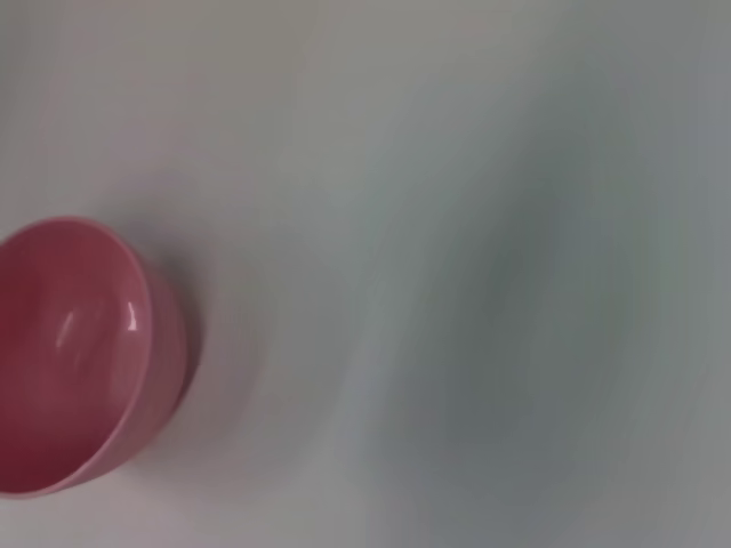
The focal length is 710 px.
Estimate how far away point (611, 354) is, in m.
0.366
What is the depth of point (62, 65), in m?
0.514
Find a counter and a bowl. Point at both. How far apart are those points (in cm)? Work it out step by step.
Counter: at (480, 287), depth ≈ 38.9 cm
Bowl: at (74, 355), depth ≈ 41.8 cm
Offset across the image ≈ 23.6 cm
Depth offset = 41.8 − 38.9 = 2.9 cm
Straight-line distance = √(offset across the image² + depth offset²) = √(23.6² + 2.9²) = 23.8 cm
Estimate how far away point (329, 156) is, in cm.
42.4
